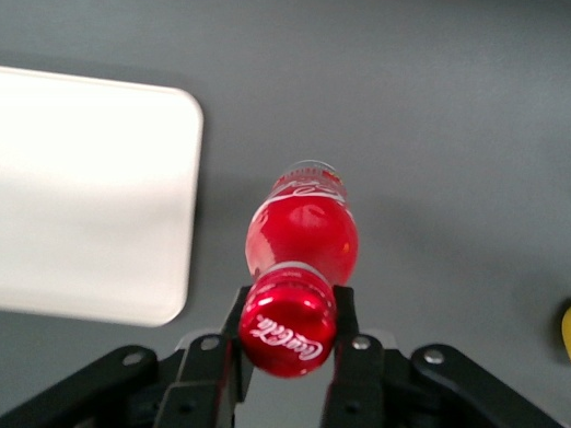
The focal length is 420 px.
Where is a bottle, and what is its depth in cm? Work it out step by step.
Location: (303, 235)
Edges: (248, 265), (351, 273)
Apparent size = √((351 - 248)² + (273 - 265)²) = 103 px
Actual size ≈ 4.5 cm
Depth = focal length × actual size / apparent size = 420 × 4.5 / 103 = 18.3 cm
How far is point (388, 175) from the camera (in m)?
0.455
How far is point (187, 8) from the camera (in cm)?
43.0
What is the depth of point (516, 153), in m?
0.457
